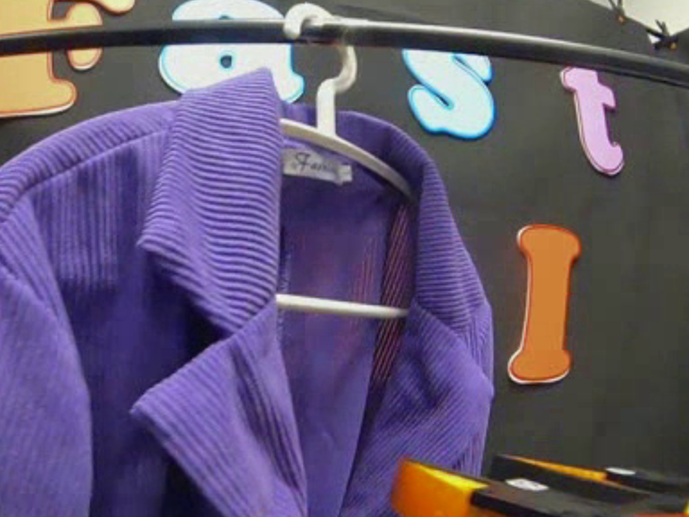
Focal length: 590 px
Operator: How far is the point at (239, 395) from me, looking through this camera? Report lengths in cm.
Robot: 18.7 cm
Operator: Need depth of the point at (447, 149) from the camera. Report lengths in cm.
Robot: 94.8 cm
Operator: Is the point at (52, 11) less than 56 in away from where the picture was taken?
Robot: yes
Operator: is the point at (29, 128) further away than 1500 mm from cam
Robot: no
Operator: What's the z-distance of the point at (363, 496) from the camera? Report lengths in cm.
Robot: 30.2 cm
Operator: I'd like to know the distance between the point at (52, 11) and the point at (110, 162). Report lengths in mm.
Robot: 754 mm
